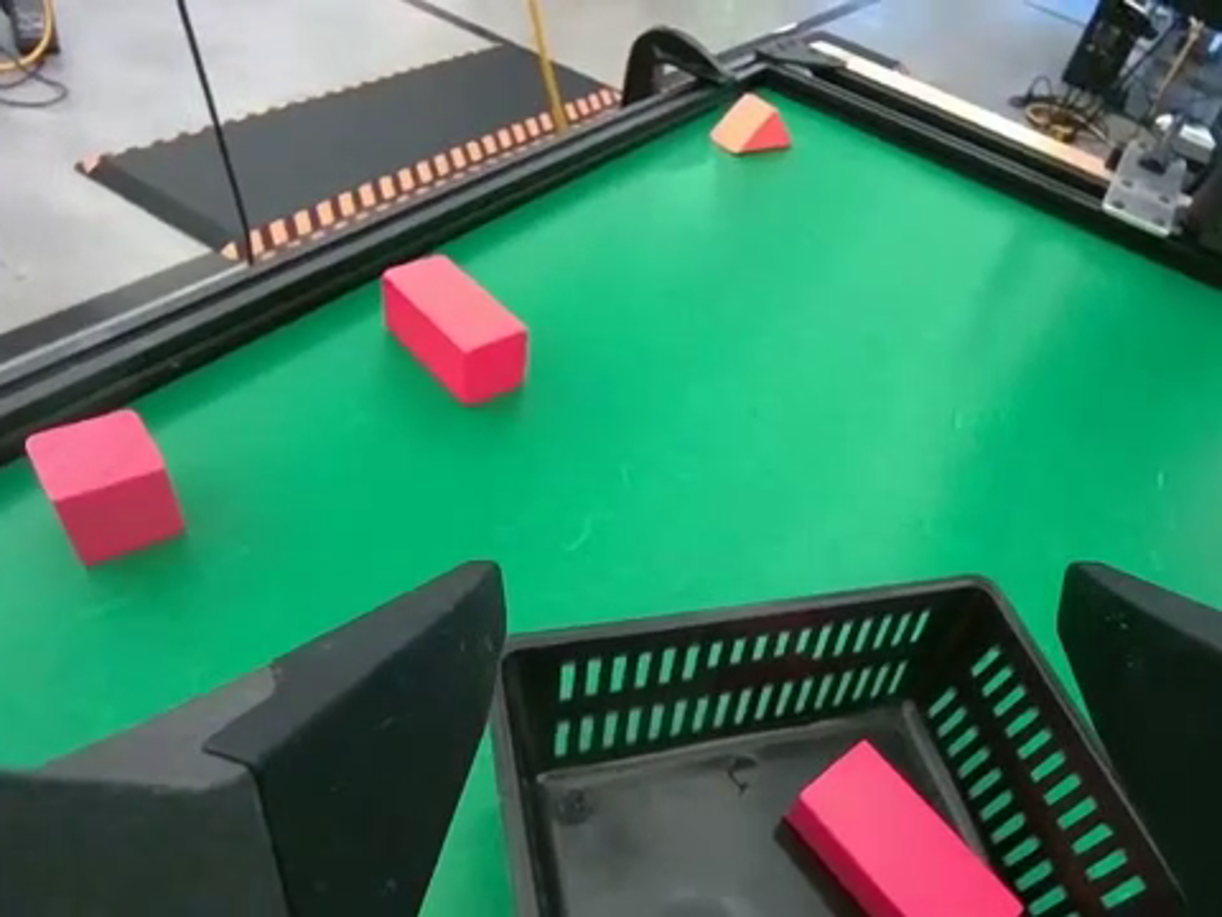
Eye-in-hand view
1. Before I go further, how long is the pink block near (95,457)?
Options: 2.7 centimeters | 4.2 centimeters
4.2 centimeters
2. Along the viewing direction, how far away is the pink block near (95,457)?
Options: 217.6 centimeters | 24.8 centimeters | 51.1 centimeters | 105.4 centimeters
24.8 centimeters
